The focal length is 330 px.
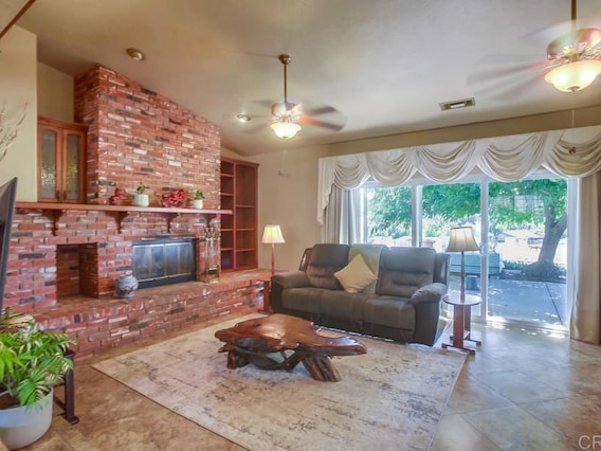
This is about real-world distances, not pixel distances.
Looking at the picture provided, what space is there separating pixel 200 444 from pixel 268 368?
988 mm

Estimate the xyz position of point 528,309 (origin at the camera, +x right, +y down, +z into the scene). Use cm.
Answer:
(291, 107, 421)

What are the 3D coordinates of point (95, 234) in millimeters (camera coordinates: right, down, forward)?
(-2384, 105, 3926)

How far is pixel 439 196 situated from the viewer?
4.66 metres

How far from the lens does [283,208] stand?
6.03m

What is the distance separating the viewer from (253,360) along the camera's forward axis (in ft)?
9.94

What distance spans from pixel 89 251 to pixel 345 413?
348 cm

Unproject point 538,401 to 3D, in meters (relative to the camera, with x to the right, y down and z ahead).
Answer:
(1.76, 1.30, 2.44)

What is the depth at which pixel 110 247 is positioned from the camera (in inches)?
160

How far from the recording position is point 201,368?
9.92ft

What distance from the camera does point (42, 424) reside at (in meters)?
2.09

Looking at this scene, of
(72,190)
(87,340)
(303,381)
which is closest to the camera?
(303,381)

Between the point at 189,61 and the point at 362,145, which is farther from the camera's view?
the point at 362,145

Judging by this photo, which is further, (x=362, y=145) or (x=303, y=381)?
(x=362, y=145)

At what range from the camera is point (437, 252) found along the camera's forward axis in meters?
4.33

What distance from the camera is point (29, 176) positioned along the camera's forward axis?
3335mm

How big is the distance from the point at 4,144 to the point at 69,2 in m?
1.41

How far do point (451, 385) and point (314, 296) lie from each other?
1853 mm

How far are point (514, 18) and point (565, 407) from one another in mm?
2884

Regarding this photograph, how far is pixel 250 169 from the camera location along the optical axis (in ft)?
21.1

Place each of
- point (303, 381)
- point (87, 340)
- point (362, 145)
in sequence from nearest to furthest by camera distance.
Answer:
point (303, 381), point (87, 340), point (362, 145)

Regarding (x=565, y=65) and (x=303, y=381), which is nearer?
(x=565, y=65)

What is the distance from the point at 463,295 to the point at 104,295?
4056 millimetres
